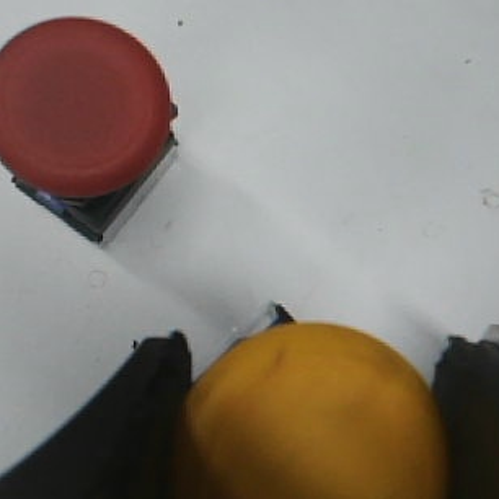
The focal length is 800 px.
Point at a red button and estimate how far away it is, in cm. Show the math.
Pixel: (77, 110)
Edges: (36, 186), (116, 27)
Apparent size = √((116 - 36)² + (186 - 27)²) = 178 px
Real size ≈ 3.7 cm
Depth = focal length × real size / apparent size = 800 × 3.7 / 178 = 16.6 cm
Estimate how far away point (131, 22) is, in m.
0.246
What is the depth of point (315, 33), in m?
0.256
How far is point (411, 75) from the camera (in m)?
0.260
